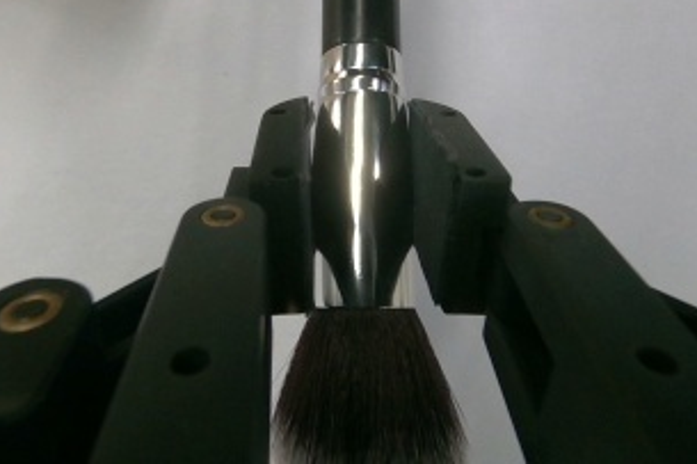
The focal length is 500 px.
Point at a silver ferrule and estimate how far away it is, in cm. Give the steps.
Position in the image: (359, 170)
Opposite edges: (362, 44), (362, 307)
Size in pixels = 307 − 44 = 263 px
Real size ≈ 5.4 cm
Distance from the camera = focal length × real size ÷ size in pixels = 500 × 5.4 ÷ 263 = 10.3 cm
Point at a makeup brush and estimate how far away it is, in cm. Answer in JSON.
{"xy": [366, 405], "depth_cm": 8.3}
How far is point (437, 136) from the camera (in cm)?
9.2
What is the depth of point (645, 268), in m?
0.15
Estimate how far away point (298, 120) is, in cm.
10.6
